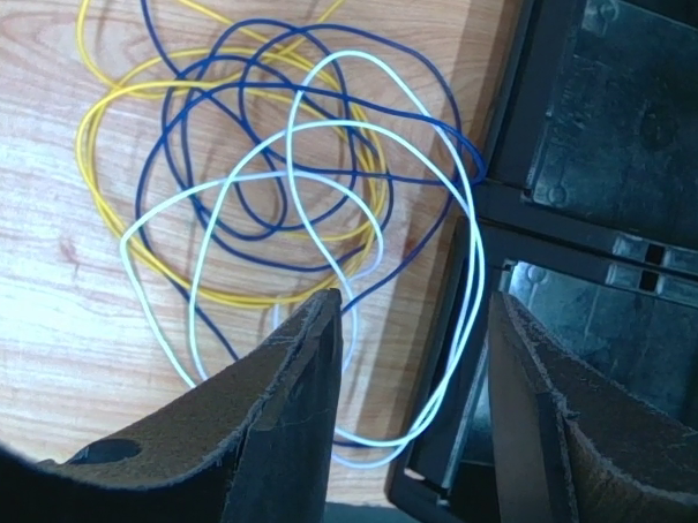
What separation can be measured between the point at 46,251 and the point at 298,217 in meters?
0.095

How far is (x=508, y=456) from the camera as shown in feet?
0.353

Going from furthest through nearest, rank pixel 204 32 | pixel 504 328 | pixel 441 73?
pixel 441 73 > pixel 204 32 > pixel 504 328

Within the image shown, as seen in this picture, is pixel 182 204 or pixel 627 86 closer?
pixel 182 204

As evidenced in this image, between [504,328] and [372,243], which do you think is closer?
[504,328]

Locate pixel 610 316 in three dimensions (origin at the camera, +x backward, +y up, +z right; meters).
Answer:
(-0.342, -0.026, 0.122)

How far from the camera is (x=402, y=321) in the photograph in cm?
32.6

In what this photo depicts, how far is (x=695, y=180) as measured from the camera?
0.339 meters

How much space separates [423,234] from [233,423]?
0.794 ft

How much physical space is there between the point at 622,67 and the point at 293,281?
173 mm

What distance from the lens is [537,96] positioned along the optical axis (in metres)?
0.281

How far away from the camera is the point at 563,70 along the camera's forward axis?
276 mm

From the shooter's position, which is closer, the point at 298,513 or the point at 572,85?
the point at 298,513

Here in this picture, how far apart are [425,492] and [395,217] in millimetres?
111

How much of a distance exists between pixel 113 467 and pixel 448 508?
0.794 feet

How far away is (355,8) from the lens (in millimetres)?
297

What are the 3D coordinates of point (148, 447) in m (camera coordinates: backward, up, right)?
(-0.075, -0.018, -0.019)

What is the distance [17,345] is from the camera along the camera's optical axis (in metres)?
0.293

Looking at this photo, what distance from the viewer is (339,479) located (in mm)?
333

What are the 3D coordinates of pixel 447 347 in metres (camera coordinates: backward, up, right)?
(-0.298, -0.034, 0.040)

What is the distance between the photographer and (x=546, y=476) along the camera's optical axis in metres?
0.078

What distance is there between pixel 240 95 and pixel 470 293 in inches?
4.51

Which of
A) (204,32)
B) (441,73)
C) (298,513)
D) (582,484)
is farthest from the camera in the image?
(441,73)
